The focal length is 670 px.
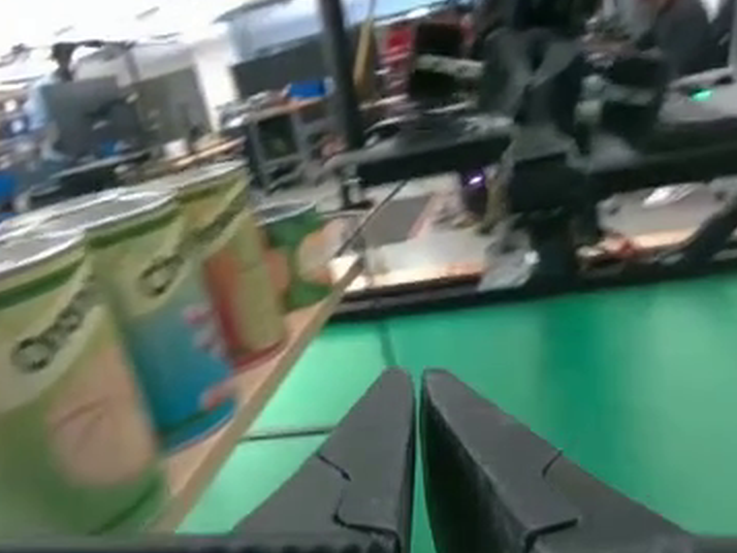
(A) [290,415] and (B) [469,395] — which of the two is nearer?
(B) [469,395]

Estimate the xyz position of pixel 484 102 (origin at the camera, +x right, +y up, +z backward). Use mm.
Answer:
(84, 127, -489)

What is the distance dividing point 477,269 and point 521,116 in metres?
0.381

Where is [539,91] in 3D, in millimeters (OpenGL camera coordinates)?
(113, 122, -444)

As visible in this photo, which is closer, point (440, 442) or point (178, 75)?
point (440, 442)

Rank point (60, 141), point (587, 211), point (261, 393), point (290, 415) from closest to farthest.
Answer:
point (261, 393), point (290, 415), point (587, 211), point (60, 141)

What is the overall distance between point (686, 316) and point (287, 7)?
491.1cm

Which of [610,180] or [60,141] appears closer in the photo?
[610,180]

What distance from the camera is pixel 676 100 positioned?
4.167 ft

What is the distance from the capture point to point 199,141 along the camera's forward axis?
4972 mm

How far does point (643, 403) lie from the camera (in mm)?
497

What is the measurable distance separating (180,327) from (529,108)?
281 millimetres

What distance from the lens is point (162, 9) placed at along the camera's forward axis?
4871mm

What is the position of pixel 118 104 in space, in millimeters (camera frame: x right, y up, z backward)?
(-1630, 1123, -4319)

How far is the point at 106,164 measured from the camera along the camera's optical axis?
167.32 inches

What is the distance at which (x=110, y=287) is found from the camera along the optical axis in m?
0.257

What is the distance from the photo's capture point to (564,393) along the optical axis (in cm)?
53.9

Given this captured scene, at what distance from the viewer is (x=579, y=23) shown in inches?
19.08

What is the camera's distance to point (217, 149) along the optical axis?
503.3 centimetres

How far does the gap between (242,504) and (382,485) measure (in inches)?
18.19

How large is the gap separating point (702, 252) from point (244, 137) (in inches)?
187.24

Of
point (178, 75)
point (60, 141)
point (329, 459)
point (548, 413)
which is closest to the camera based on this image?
point (329, 459)

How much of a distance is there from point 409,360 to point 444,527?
586 millimetres
